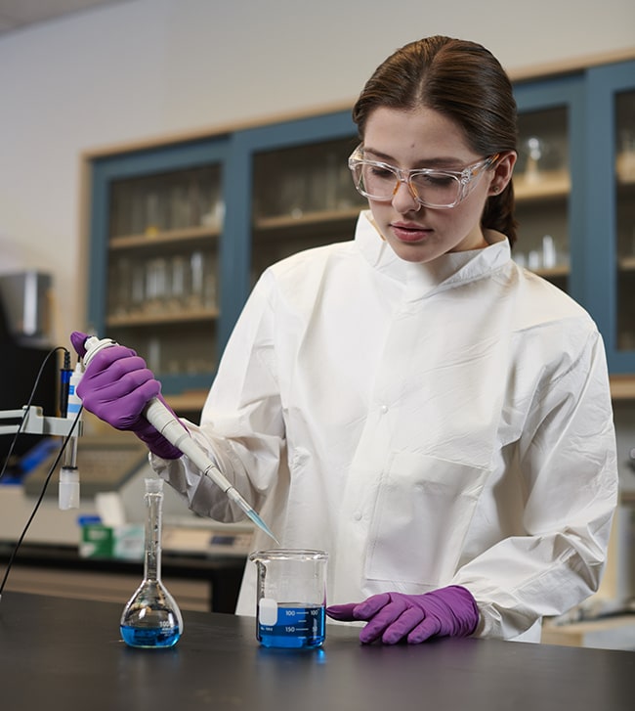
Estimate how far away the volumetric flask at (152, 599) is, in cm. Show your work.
Edges: (152, 479), (151, 649)
Actual size ~ 17.1 cm
Size in pixels = sqrt((152 - 151)**2 + (649 - 479)**2) = 170 px
Focal length ~ 1020 px
Distance = focal length * actual size / size in pixels = 1020 * 17.1 / 170 = 102.6 cm
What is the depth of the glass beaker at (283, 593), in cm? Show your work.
Edges: (288, 549), (288, 649)
Actual size ~ 10.2 cm
Size in pixels = 649 - 549 = 100 px
Distance = focal length * actual size / size in pixels = 1020 * 10.2 / 100 = 104.0 cm
